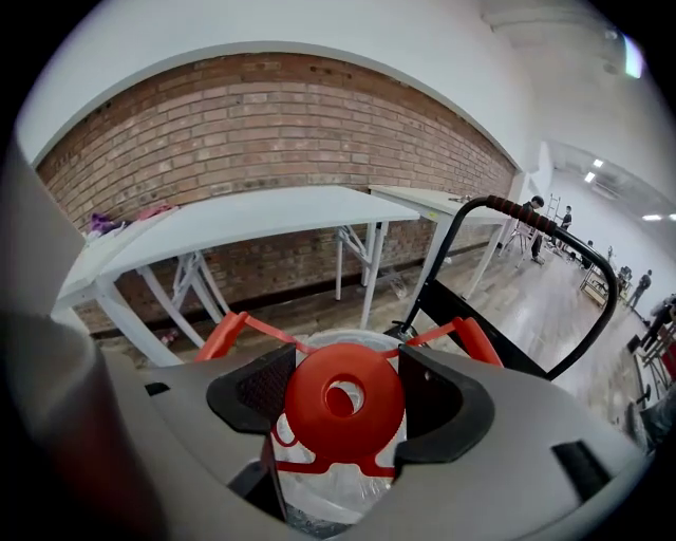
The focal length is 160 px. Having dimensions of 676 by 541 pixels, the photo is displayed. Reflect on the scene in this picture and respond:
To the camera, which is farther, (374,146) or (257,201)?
(374,146)

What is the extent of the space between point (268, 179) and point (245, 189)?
4.91 inches

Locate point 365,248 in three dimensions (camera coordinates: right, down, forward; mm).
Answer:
(138, -143, 1111)

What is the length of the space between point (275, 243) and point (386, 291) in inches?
34.20

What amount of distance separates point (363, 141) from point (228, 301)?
129.6 cm

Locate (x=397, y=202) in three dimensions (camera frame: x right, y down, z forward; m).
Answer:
(0.250, -0.326, 0.724)

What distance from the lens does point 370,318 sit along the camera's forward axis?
39.88 inches

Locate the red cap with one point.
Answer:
(317, 422)

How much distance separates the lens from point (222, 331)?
0.308 feet

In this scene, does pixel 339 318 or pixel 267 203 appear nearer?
pixel 267 203

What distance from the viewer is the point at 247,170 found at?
608mm

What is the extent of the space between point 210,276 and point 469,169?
220.8 centimetres

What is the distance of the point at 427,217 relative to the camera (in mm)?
586

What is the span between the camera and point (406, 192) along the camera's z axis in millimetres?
696

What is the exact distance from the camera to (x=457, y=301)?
1.421ft

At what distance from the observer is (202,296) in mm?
720

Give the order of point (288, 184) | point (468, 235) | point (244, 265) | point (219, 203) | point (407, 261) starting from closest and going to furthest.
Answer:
point (219, 203)
point (288, 184)
point (244, 265)
point (407, 261)
point (468, 235)

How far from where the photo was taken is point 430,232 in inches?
55.10
